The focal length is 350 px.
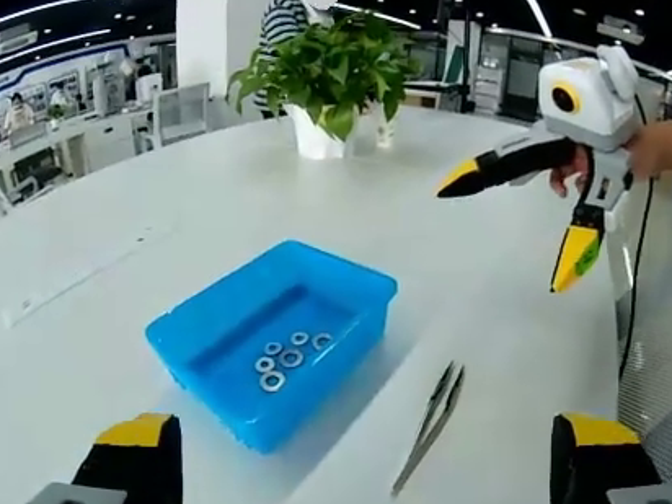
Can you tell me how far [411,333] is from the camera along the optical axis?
11.46 inches

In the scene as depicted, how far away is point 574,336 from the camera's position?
10.64 inches

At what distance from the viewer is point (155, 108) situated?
2017 mm

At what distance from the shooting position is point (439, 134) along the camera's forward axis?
106.6cm

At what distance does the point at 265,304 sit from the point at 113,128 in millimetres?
2480

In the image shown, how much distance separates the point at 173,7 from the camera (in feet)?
12.327

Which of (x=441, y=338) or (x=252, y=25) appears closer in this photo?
(x=441, y=338)

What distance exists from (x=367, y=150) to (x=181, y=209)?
48.6cm

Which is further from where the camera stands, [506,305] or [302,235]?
[302,235]

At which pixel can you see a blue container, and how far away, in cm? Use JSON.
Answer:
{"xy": [273, 338], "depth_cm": 28.5}

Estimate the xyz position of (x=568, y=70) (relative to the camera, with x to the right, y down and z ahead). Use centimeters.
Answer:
(16.9, -13.8, 18.7)

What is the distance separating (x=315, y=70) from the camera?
0.603 meters

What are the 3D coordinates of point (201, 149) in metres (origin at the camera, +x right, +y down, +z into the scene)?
(-0.387, -0.294, 0.902)

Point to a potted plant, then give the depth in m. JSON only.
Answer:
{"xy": [327, 75], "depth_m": 0.603}

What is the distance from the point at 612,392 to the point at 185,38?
12.966 feet

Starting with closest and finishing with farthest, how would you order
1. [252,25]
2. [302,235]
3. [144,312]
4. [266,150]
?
1. [144,312]
2. [302,235]
3. [266,150]
4. [252,25]

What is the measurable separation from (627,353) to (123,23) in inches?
258.51

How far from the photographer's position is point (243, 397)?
0.231 m

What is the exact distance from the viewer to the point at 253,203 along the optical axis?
544 millimetres
